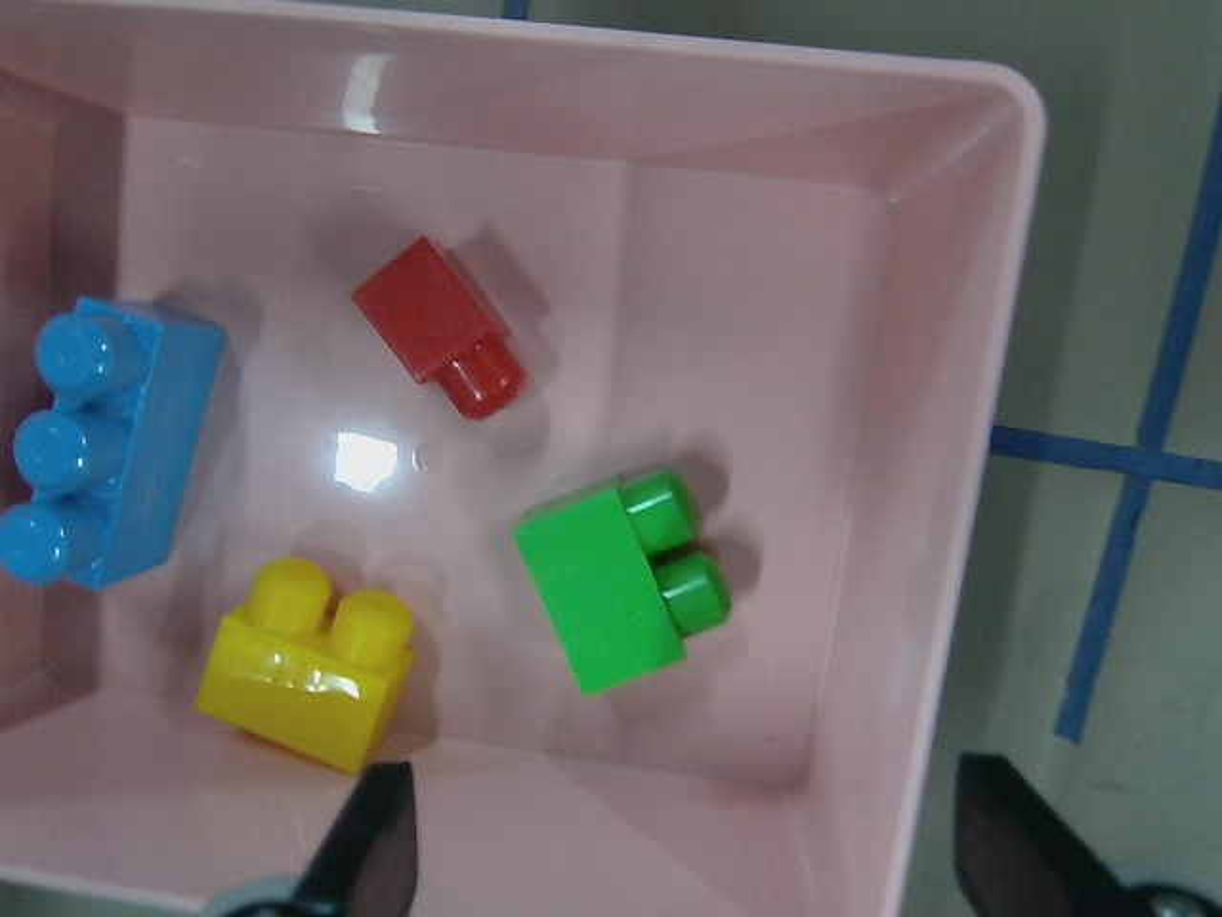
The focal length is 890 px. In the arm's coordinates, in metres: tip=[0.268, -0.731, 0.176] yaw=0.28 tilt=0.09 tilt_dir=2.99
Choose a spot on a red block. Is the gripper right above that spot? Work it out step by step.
Red block: at (426, 310)
Spot straight below the gripper: (684, 597)
Error right in the picture ≈ -0.083 m
Error up in the picture ≈ 0.098 m
Picture right, in the arm's axes = (cos(yaw), sin(yaw)) = (cos(0.28), sin(0.28)) = (0.961, 0.276)
Picture up, in the arm's axes = (-sin(yaw), cos(yaw)) = (-0.276, 0.961)
Move = error right · picture right + error up · picture up = -0.083 · (0.961, 0.276) + 0.098 · (-0.276, 0.961) = (-0.107, 0.071) m
New position = tip + move = (0.268, -0.731) + (-0.107, 0.071) = (0.161, -0.660) m
Distance to move = √((-0.107)² + 0.071²) = 0.128 m
Lined up (within 0.02 m)? 0.128 ≥ 0.02, so no
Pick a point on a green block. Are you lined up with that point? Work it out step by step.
Green block: at (621, 612)
Spot straight below the gripper: (684, 597)
Error right in the picture ≈ -0.021 m
Error up in the picture ≈ -0.005 m
Picture right, in the arm's axes = (cos(yaw), sin(yaw)) = (cos(0.28), sin(0.28)) = (0.961, 0.276)
Picture up, in the arm's axes = (-sin(yaw), cos(yaw)) = (-0.276, 0.961)
Move = error right · picture right + error up · picture up = -0.021 · (0.961, 0.276) + (-0.005) · (-0.276, 0.961) = (-0.019, -0.011) m
New position = tip + move = (0.268, -0.731) + (-0.019, -0.011) = (0.249, -0.742) m
Distance to move = √((-0.019)² + (-0.011)²) = 0.022 m
Lined up (within 0.02 m)? 0.022 ≥ 0.02, so no
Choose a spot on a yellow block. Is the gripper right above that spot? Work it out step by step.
Yellow block: at (312, 686)
Spot straight below the gripper: (684, 597)
Error right in the picture ≈ -0.132 m
Error up in the picture ≈ -0.032 m
Picture right, in the arm's axes = (cos(yaw), sin(yaw)) = (cos(0.28), sin(0.28)) = (0.961, 0.276)
Picture up, in the arm's axes = (-sin(yaw), cos(yaw)) = (-0.276, 0.961)
Move = error right · picture right + error up · picture up = -0.132 · (0.961, 0.276) + (-0.032) · (-0.276, 0.961) = (-0.118, -0.067) m
New position = tip + move = (0.268, -0.731) + (-0.118, -0.067) = (0.150, -0.798) m
Distance to move = √((-0.118)² + (-0.067)²) = 0.136 m
Lined up (within 0.02 m)? 0.136 ≥ 0.02, so no
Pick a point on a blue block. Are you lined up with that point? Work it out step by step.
Blue block: at (128, 367)
Spot straight below the gripper: (684, 597)
Error right in the picture ≈ -0.185 m
Error up in the picture ≈ 0.081 m
Picture right, in the arm's axes = (cos(yaw), sin(yaw)) = (cos(0.28), sin(0.28)) = (0.961, 0.276)
Picture up, in the arm's axes = (-sin(yaw), cos(yaw)) = (-0.276, 0.961)
Move = error right · picture right + error up · picture up = -0.185 · (0.961, 0.276) + 0.081 · (-0.276, 0.961) = (-0.200, 0.027) m
New position = tip + move = (0.268, -0.731) + (-0.200, 0.027) = (0.068, -0.704) m
Distance to move = √((-0.200)² + 0.027²) = 0.202 m
Lined up (within 0.02 m)? 0.202 ≥ 0.02, so no
